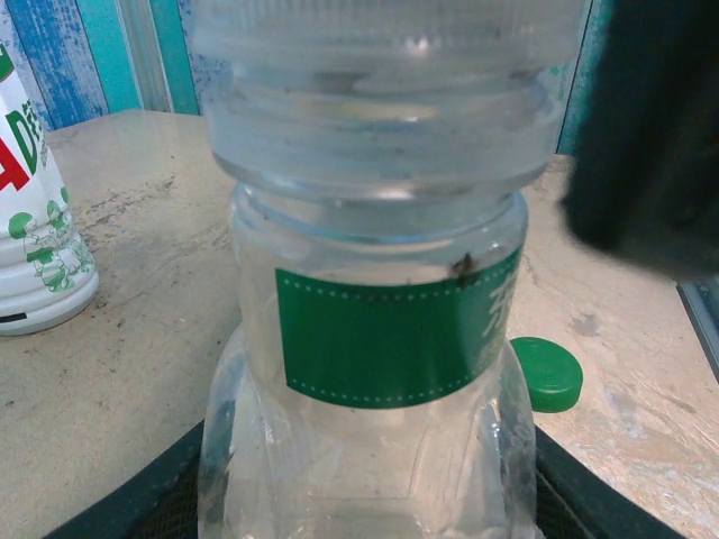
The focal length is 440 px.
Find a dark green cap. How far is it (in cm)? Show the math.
Location: (545, 374)
Endpoints: (540, 338), (564, 410)
Size in pixels = √((564 − 540)² + (410 − 338)²) = 76 px
Actual size ≈ 3.7 cm
Depth = focal length × actual size / size in pixels = 440 × 3.7 / 76 = 21.4 cm
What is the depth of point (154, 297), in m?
0.269
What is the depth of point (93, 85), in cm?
64.2
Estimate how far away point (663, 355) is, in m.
0.228
